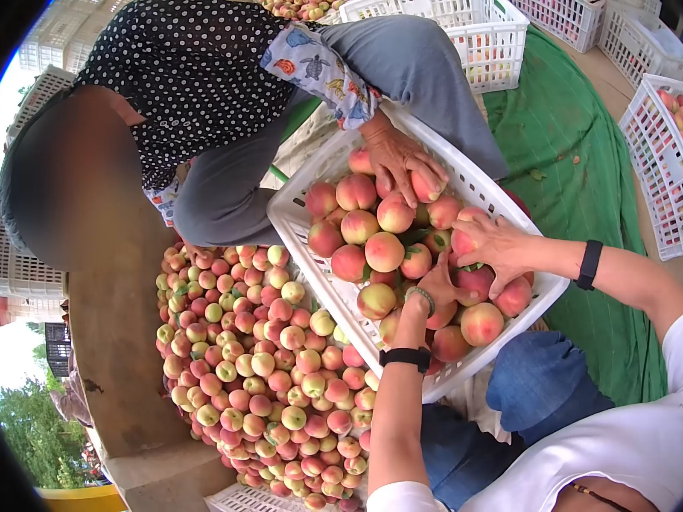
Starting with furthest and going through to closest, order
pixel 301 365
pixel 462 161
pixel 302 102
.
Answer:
1. pixel 301 365
2. pixel 302 102
3. pixel 462 161

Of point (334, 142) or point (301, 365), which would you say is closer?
point (334, 142)

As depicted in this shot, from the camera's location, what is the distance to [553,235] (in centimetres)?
54.9

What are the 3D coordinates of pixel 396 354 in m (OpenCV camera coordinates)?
(0.071, 0.131, 0.326)

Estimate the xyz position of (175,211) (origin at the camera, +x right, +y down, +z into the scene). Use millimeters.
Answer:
(-299, -78, 398)

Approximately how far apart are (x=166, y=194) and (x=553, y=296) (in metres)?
0.953

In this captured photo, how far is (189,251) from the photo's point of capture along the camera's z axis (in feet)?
2.870

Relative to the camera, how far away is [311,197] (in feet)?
1.820

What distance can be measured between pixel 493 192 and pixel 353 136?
0.993ft

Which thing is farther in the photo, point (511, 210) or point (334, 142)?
point (334, 142)

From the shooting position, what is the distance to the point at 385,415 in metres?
0.262

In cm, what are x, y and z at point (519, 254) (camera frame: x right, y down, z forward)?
(23.9, -0.2, 29.6)

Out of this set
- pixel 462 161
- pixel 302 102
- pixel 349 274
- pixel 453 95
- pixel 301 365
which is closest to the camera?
pixel 453 95

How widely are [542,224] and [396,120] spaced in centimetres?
48.5

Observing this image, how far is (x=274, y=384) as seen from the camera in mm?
675

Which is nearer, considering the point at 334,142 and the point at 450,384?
the point at 450,384

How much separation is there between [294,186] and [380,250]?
0.241m

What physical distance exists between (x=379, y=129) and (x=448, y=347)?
16.23 inches

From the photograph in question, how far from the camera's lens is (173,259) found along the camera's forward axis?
96.5cm

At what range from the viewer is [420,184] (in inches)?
17.56

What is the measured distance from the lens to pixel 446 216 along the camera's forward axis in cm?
48.5

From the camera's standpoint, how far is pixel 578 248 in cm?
22.7

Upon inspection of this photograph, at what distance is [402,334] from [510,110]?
79.2 centimetres
